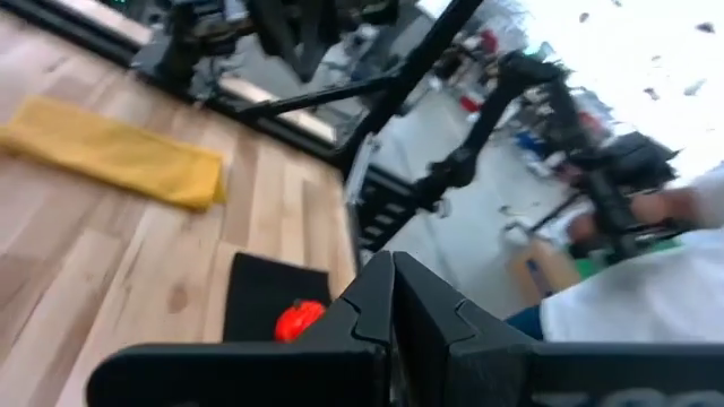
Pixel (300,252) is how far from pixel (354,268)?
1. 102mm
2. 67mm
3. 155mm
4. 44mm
1. 102mm
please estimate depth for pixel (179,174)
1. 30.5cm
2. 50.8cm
2. 50.8cm
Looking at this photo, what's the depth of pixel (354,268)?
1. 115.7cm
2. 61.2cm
2. 61.2cm
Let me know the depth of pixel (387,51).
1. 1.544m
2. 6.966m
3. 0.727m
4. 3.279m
4. 3.279m
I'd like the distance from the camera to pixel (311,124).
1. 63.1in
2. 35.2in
2. 35.2in
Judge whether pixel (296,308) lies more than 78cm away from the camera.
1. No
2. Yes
1. No
